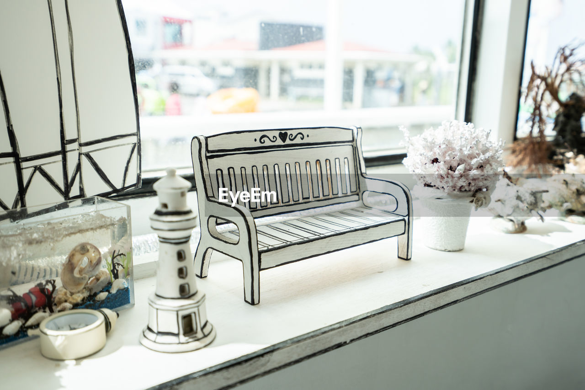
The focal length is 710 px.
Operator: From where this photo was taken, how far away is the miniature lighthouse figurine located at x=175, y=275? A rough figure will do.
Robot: 81 cm
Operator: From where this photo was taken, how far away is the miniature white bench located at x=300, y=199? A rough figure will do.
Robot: 103 cm
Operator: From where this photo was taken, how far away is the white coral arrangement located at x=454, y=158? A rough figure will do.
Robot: 106 cm
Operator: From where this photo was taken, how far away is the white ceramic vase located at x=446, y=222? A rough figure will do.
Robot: 111 cm
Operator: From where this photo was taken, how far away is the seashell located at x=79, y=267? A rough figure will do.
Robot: 85 cm
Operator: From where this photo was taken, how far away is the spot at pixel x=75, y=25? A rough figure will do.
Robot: 89 cm
